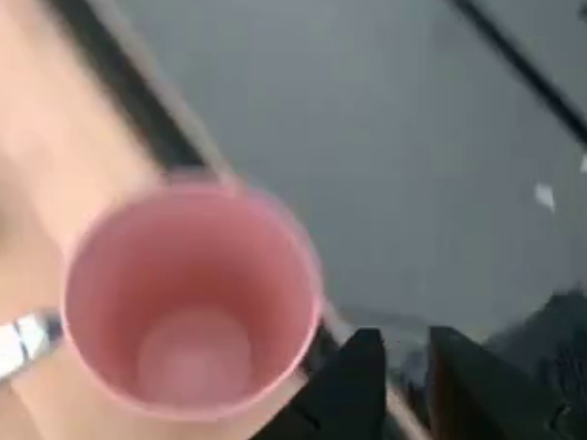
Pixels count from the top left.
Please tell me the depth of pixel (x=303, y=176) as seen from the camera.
Estimated at 136.4 cm.
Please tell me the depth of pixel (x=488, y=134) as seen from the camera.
Estimated at 149.1 cm.
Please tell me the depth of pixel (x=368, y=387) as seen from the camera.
Estimated at 7.8 cm.
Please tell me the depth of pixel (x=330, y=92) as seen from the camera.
Estimated at 148.0 cm.
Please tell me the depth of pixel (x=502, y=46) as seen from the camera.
Estimated at 163.3 cm.
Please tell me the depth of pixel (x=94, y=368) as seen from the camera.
Estimated at 20.5 cm.
